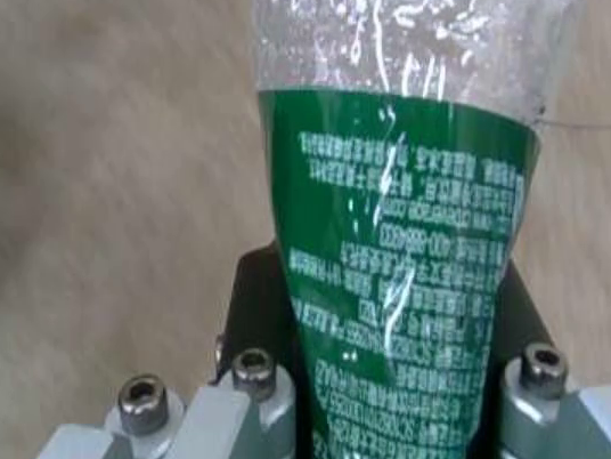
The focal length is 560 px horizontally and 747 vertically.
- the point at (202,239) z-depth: 49.2 cm
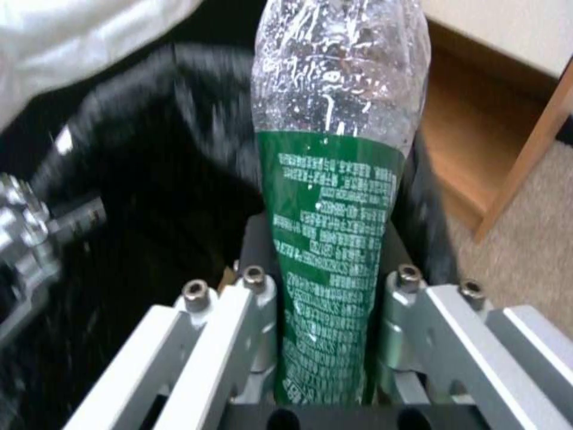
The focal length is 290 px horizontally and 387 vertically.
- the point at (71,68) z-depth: 37.0 cm
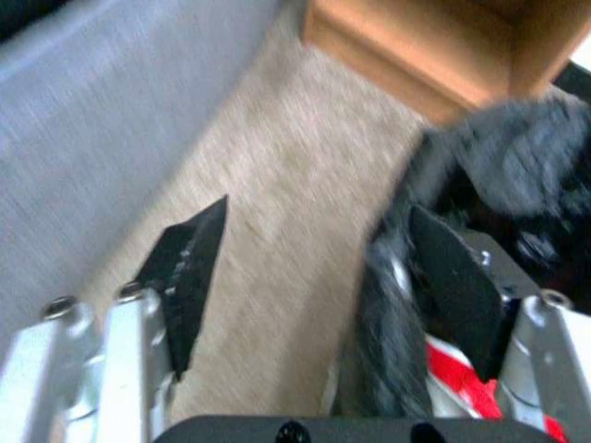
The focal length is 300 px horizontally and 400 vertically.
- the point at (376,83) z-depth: 60.2 cm
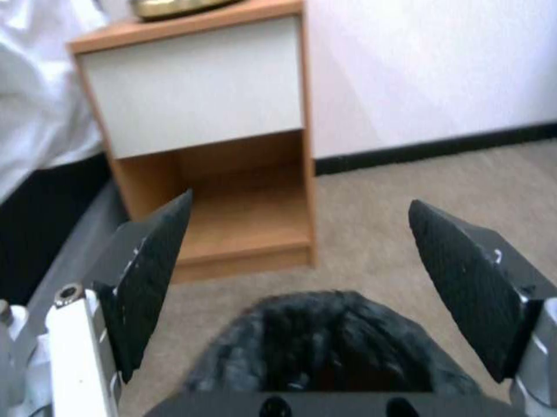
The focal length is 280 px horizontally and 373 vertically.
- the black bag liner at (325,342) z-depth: 28.4 cm
